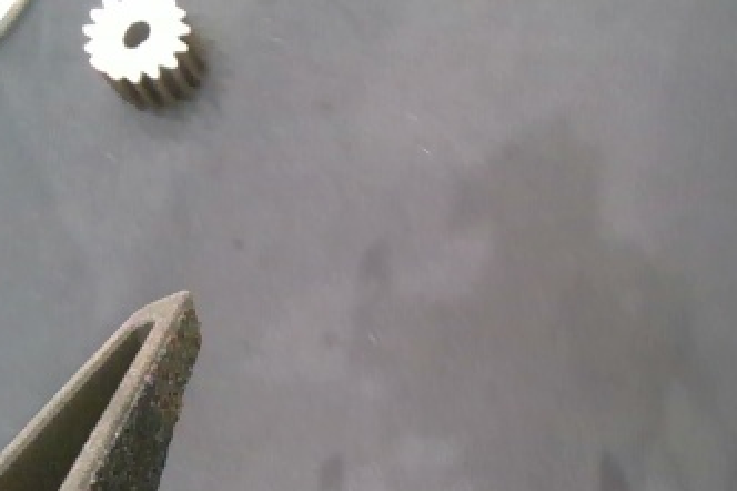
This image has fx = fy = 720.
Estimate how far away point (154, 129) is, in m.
0.310
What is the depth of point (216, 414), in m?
0.281
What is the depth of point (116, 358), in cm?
10.4
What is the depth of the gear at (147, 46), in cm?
29.4
